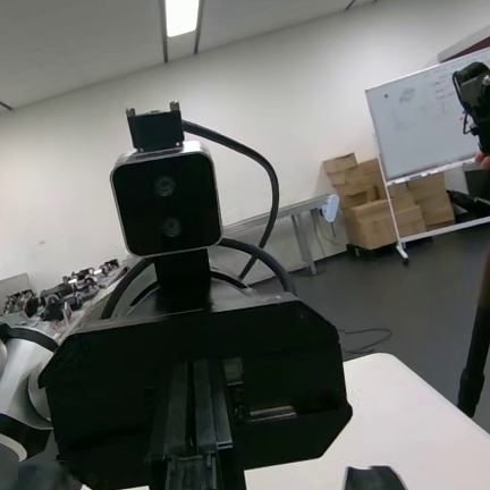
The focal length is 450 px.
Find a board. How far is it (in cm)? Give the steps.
Position in the image: (422, 119)
Edges: (425, 69), (451, 162)
Apparent span = √((451 − 425)² + (162 − 69)²) = 97 px
True span ≈ 84.9 cm
Depth = focal length × true span ÷ apparent span = 450 × 84.9 ÷ 97 = 393.9 cm
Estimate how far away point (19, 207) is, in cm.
469.5
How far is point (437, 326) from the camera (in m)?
2.698
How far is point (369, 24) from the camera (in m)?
4.538
